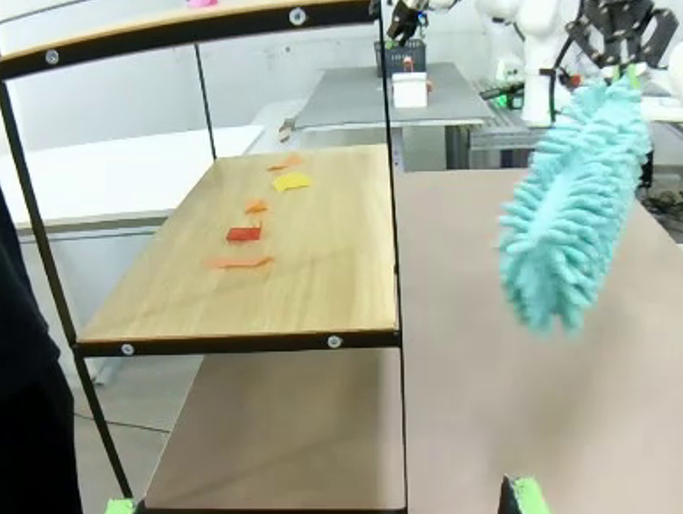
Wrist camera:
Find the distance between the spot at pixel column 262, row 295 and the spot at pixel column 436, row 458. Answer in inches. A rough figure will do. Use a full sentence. The Euclidean distance from the spot at pixel column 262, row 295 to the spot at pixel column 436, row 458 measures 8 inches.
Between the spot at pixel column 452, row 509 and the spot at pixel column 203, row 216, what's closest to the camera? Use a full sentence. Of the spot at pixel column 203, row 216 and the spot at pixel column 452, row 509, the one nearer the lens is the spot at pixel column 452, row 509.
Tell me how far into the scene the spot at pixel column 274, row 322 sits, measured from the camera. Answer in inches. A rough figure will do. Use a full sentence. The distance between the camera and the spot at pixel column 274, row 322 comes out to 15 inches.
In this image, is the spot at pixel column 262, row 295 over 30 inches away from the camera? Nope.
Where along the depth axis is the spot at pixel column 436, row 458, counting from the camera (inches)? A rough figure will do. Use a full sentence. The spot at pixel column 436, row 458 appears at a camera distance of 19 inches.
